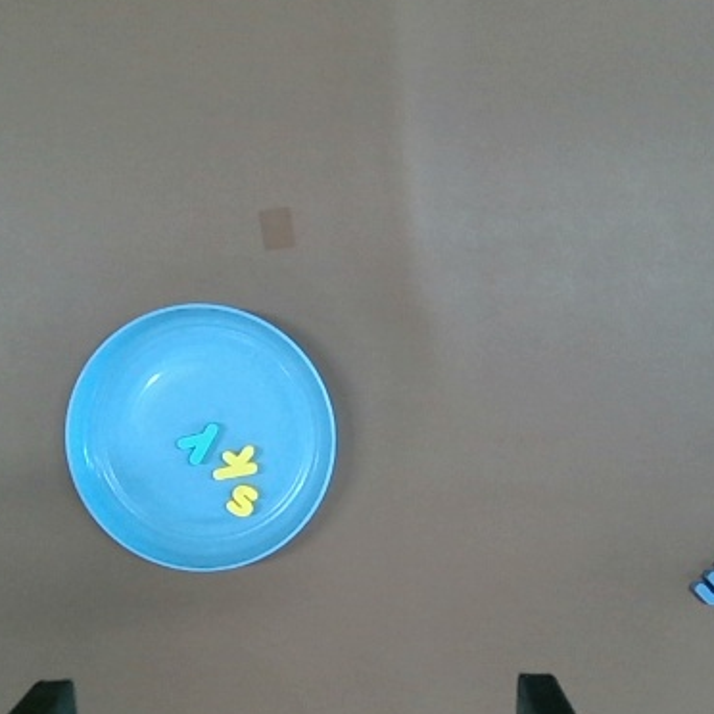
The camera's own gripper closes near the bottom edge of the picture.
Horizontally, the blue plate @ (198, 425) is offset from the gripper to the left.
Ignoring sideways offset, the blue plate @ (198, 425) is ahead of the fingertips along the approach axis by 40.1 centimeters.
